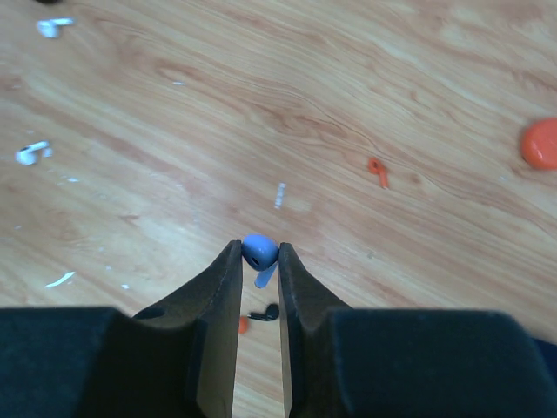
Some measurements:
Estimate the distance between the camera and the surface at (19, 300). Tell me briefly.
Its depth is about 359 millimetres.

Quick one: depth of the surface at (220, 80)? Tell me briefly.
I'd say 347 millimetres.

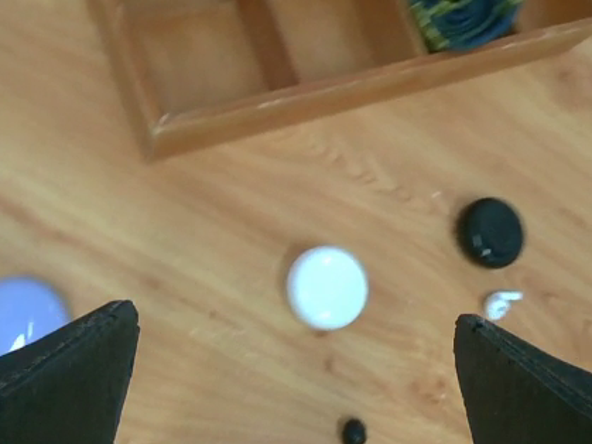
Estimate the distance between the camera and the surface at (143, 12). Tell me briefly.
Its depth is about 325 millimetres.

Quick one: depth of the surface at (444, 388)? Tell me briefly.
I'd say 350 millimetres.

